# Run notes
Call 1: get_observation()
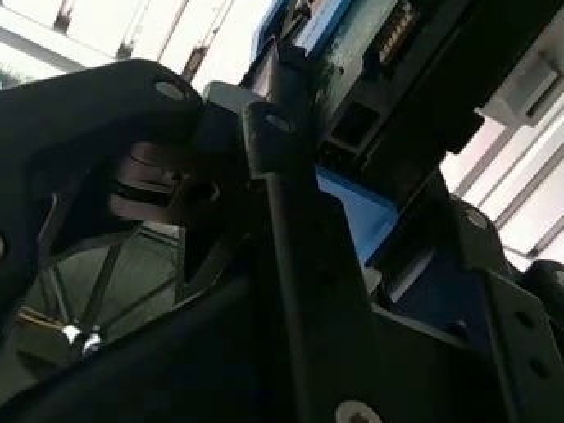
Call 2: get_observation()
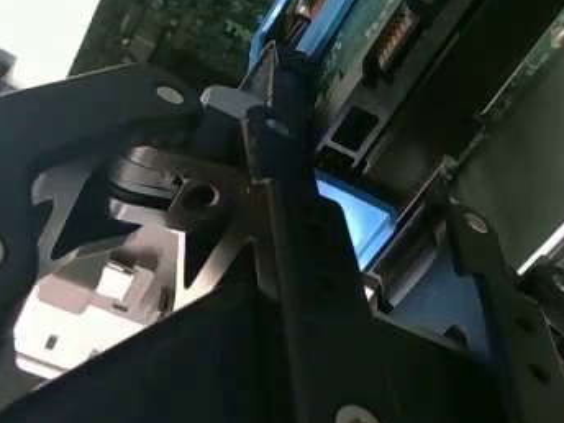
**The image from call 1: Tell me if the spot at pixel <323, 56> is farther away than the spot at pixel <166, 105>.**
yep

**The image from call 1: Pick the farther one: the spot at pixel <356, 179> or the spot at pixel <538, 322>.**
the spot at pixel <356, 179>

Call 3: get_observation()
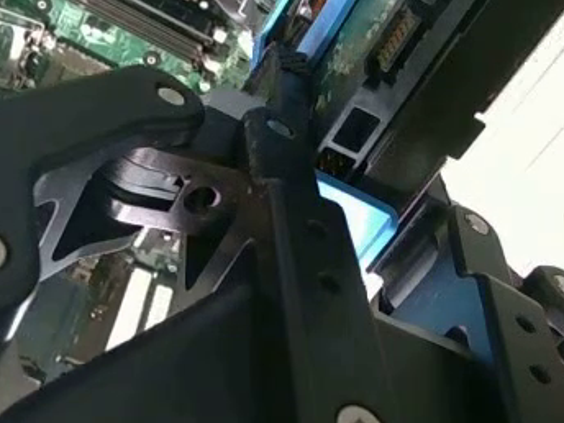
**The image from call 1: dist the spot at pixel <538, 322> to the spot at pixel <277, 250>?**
about 0.043m

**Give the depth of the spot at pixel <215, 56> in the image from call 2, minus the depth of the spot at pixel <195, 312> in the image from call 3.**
0.338m

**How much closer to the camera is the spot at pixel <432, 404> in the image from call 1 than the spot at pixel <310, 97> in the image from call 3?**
0.057m

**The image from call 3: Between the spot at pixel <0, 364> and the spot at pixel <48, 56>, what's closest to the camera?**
the spot at pixel <0, 364>

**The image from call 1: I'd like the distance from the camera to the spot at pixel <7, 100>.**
about 0.089m

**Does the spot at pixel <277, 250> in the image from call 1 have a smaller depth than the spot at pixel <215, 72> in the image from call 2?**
yep

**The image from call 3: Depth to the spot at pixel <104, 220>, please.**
about 0.105m

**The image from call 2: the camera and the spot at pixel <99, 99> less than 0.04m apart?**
nope

